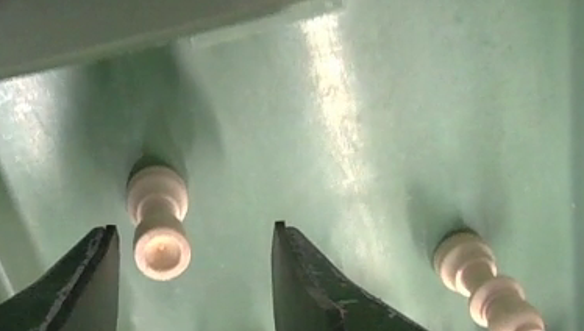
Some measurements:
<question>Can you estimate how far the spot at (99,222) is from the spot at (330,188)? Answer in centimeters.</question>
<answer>6.4 cm</answer>
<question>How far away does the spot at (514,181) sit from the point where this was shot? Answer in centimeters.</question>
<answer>20.3 cm</answer>
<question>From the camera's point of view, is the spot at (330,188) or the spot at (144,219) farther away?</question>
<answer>the spot at (330,188)</answer>
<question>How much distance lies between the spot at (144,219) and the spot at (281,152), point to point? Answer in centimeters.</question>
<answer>4.4 cm</answer>
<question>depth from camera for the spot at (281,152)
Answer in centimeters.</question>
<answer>18.2 cm</answer>
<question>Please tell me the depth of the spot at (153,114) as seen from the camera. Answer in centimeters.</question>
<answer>17.0 cm</answer>
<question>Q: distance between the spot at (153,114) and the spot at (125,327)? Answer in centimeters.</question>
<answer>6.7 cm</answer>
